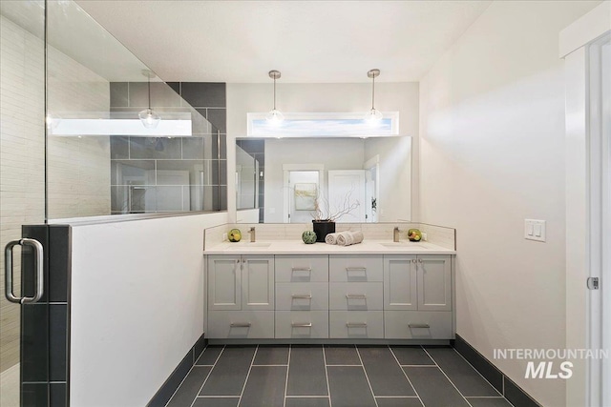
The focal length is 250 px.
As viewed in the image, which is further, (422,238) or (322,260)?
(422,238)

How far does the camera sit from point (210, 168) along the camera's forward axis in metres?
2.67

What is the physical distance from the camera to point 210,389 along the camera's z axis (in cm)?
166

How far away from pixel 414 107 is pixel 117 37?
9.20ft

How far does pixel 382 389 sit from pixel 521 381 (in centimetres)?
80

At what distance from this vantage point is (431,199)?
8.25 ft

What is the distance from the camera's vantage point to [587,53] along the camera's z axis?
1127 mm

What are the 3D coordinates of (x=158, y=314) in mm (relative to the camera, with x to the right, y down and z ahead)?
(-874, 656, 1503)

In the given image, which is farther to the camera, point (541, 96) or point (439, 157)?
point (439, 157)

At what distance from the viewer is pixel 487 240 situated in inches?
68.7

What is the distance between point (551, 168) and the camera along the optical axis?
4.24ft

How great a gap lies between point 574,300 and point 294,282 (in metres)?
1.68

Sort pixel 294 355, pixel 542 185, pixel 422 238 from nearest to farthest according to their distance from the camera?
pixel 542 185, pixel 294 355, pixel 422 238

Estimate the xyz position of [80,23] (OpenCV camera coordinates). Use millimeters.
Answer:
(-1229, -986, 1387)

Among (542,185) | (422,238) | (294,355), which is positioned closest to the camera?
(542,185)

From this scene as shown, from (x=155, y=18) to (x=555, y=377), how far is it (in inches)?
129

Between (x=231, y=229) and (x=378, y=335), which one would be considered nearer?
(x=378, y=335)

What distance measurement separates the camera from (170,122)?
213 centimetres

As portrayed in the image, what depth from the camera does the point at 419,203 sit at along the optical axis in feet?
9.12

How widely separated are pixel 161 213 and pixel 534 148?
2306 millimetres

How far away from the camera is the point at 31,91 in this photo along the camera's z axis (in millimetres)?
1122

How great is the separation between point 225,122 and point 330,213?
1.52 meters

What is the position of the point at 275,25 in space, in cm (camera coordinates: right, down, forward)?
(-22, -132, 188)
